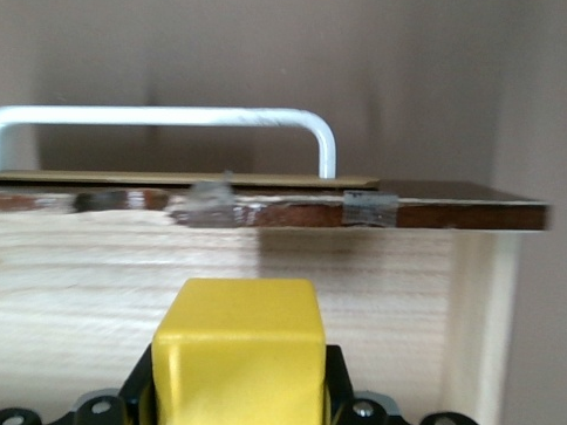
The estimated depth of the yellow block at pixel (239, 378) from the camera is 4.8 inches.
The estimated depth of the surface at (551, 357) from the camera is 15.1 inches.
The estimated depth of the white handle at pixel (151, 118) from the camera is 8.1 inches.
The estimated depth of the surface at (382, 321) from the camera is 10.0 inches.
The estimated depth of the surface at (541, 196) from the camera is 13.9 inches.
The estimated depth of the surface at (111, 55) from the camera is 13.4 inches.
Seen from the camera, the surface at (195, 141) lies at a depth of 14.0 inches.
